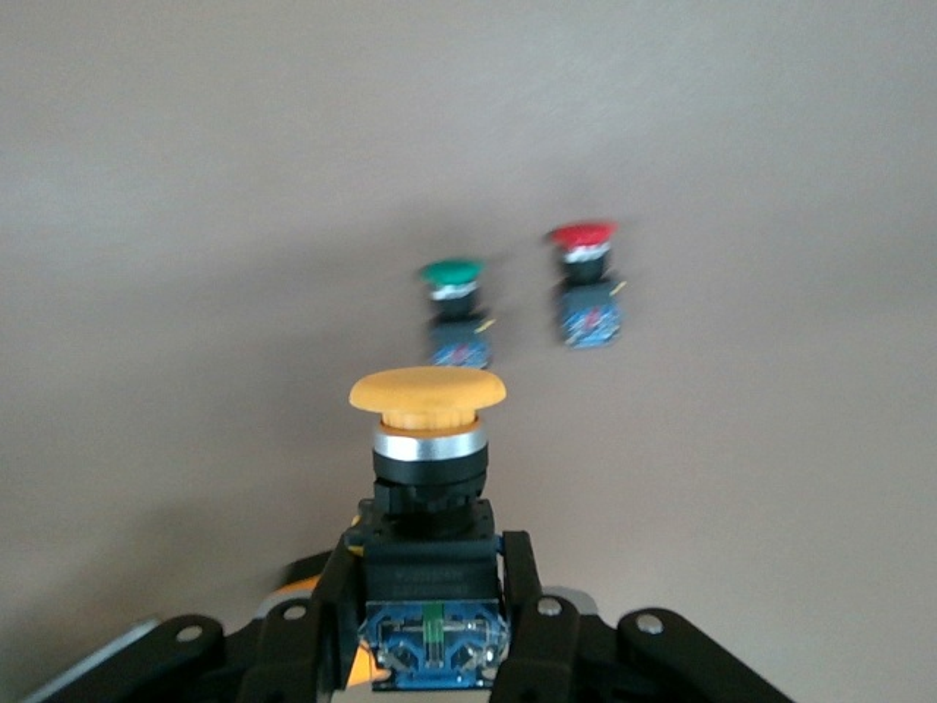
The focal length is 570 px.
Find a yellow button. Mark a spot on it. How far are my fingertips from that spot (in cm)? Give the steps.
Where the fingertips would meet: pixel (434, 560), depth: about 16.4 cm
Yellow button: pixel (437, 399), depth: about 13.7 cm
Forward = object depth - fingertip depth = 13.7 - 16.4 = -2.7 cm
Right of the fingertips: about 0.2 cm
Down from the fingertips: about -4.9 cm
Straight-line distance = sqrt(forward^2 + right^2 + down^2) = sqrt((-2.7)^2 + 0.2^2 + (-4.9)^2) = 5.6 cm
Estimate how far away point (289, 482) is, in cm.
44.3
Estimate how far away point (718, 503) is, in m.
0.45
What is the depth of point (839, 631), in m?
0.48
